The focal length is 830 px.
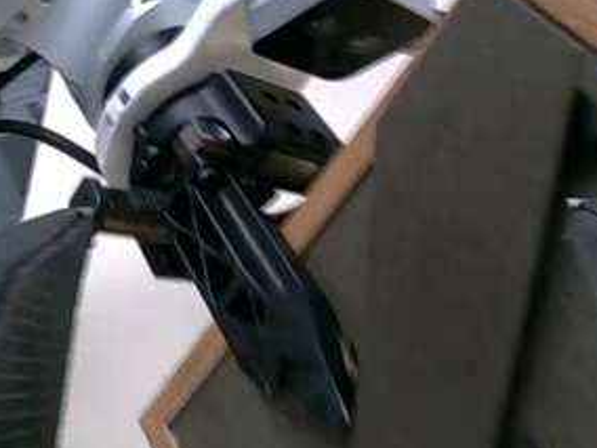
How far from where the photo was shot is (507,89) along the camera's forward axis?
6.72 inches

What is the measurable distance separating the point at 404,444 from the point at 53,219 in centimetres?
10.9

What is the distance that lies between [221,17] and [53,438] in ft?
0.53

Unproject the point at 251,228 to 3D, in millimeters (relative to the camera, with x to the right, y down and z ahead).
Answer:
(-12, 1, 208)

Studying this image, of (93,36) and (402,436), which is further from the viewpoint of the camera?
(93,36)

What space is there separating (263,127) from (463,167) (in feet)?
0.22

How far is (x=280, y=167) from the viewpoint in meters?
0.24

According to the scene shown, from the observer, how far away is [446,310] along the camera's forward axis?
6.83 inches

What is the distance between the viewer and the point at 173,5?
273 millimetres

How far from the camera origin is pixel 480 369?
168 millimetres

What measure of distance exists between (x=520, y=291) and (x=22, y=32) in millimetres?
204

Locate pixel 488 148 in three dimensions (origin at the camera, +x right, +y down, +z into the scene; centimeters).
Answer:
(3.9, -1.6, 17.2)

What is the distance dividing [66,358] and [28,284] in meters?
0.01

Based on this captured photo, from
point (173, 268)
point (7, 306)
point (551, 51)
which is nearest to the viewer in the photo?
point (7, 306)

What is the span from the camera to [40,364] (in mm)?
79

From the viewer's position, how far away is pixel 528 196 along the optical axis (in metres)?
0.16

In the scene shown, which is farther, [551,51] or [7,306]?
[551,51]

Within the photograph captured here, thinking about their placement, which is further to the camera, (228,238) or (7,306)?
(228,238)

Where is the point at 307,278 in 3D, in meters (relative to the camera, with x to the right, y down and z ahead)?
(0.002, 0.013, 0.200)

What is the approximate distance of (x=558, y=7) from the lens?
17.0 centimetres

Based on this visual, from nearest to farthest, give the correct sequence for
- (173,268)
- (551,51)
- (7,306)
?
(7,306) < (551,51) < (173,268)

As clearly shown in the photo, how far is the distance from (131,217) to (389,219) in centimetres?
7.8

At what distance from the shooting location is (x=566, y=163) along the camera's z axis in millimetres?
165
